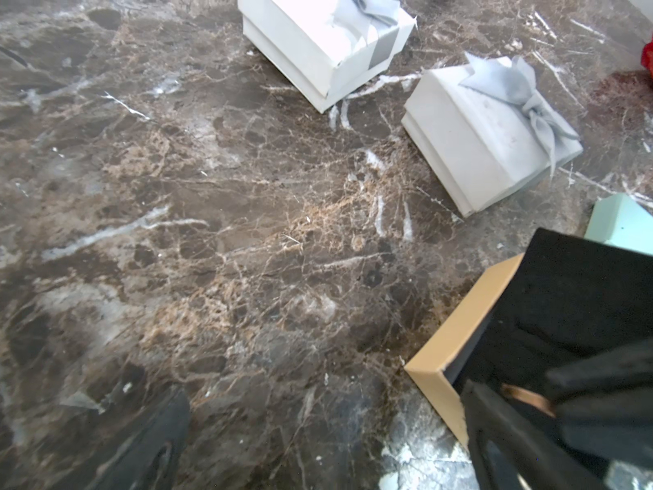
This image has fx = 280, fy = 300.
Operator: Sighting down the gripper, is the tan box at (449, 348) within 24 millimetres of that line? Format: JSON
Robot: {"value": false}
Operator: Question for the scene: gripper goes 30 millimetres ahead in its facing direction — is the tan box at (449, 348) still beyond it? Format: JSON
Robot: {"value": false}
